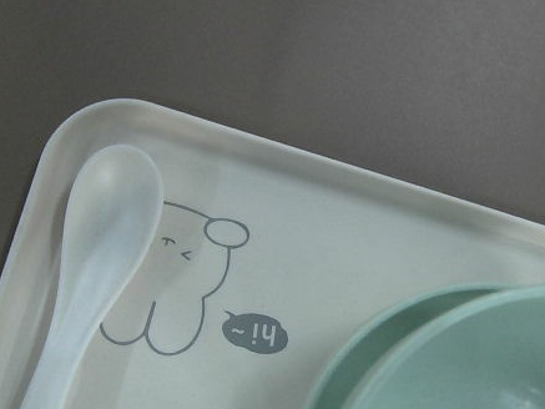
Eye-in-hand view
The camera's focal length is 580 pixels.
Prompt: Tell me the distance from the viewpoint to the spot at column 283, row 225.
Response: 25.2 cm

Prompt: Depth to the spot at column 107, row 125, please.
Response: 24.2 cm

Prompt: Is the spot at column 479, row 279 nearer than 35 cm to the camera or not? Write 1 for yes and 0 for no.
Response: 1

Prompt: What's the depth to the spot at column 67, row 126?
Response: 23.4 cm

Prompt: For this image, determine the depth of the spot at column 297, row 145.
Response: 25.8 cm

